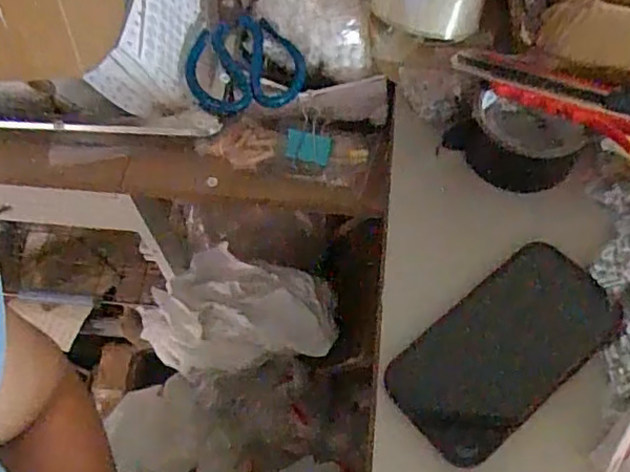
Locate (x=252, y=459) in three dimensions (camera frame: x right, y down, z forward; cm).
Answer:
(-7.7, 27.5, 74.2)

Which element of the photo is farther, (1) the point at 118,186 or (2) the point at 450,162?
(1) the point at 118,186

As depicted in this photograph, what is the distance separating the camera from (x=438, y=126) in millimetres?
515

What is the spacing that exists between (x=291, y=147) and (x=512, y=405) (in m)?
0.302

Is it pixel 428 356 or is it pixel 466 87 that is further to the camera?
pixel 466 87

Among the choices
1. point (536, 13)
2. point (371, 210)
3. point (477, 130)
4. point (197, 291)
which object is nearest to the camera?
point (536, 13)

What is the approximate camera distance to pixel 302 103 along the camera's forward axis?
1.815 feet

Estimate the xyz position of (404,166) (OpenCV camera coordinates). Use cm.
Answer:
(8.0, -6.2, 53.8)

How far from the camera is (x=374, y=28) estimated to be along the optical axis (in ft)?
1.705

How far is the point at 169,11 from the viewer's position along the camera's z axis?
56.1 cm

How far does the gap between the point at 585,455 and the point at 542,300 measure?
10.3cm

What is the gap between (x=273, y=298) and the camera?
77.9 cm

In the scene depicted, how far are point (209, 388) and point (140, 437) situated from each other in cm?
10.4

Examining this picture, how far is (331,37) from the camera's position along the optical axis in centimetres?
54.7

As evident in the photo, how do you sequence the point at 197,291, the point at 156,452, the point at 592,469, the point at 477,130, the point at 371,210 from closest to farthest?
the point at 592,469, the point at 477,130, the point at 371,210, the point at 156,452, the point at 197,291

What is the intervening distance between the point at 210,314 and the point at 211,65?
331mm

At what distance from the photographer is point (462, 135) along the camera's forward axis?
499mm

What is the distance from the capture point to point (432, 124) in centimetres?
52.0

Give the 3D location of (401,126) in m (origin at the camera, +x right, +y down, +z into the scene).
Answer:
(0.077, -0.097, 0.537)

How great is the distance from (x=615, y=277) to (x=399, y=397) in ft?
0.571

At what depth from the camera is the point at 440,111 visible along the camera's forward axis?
20.19 inches

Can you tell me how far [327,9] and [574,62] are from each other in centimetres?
21.8

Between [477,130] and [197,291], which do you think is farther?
[197,291]
